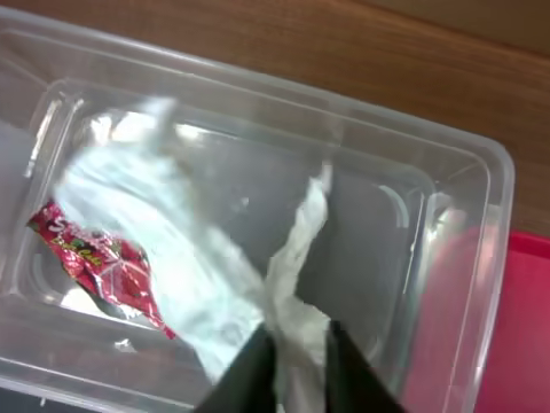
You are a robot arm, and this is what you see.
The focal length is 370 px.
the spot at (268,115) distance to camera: 25.5 centimeters.
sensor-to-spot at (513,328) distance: 28.2 centimeters.
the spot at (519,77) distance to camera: 30.7 centimeters.
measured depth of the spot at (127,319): 28.2 centimeters.
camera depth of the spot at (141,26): 31.9 centimeters.
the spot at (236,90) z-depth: 22.0 centimeters.
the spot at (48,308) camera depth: 28.6 centimeters.
